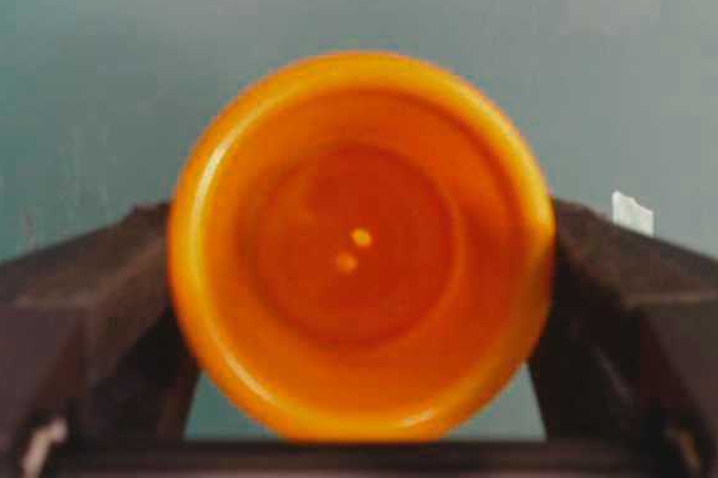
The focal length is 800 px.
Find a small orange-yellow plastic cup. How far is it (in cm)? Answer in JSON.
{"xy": [287, 219], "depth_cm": 15.5}
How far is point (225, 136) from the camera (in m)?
0.119
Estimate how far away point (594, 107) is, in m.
0.240
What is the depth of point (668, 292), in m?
0.090
